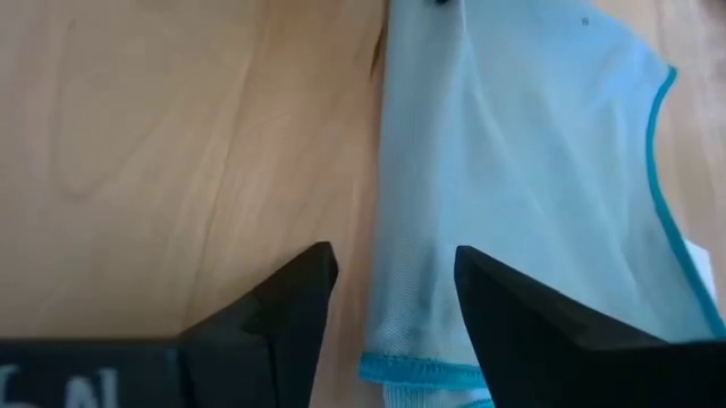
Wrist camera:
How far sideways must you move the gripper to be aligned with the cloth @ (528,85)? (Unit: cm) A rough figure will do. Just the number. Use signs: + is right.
7
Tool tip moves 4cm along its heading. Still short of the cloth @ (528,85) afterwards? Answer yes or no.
Yes.
